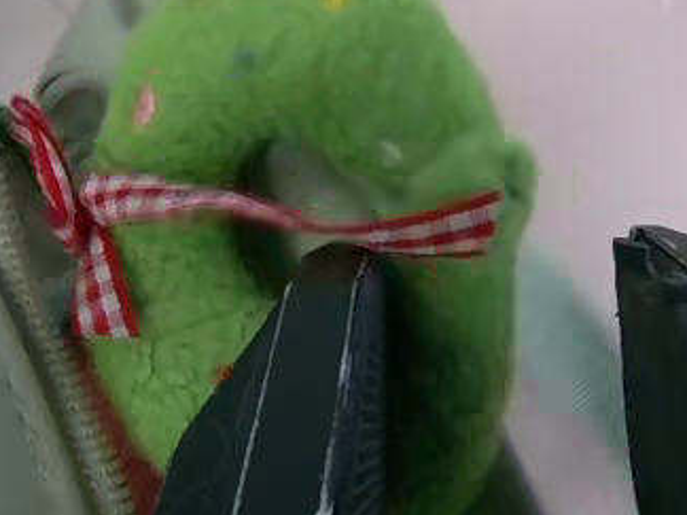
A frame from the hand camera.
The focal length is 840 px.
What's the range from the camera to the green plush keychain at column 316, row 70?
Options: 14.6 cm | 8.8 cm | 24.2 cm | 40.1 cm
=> 8.8 cm
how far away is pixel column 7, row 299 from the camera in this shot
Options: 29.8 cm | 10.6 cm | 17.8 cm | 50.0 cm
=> 10.6 cm
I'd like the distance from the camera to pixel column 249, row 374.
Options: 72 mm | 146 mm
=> 72 mm
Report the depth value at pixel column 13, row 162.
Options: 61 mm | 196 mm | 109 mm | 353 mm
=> 109 mm
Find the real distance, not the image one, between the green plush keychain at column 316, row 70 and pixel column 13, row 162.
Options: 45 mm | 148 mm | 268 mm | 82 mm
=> 45 mm
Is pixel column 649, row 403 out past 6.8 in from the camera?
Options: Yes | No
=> No
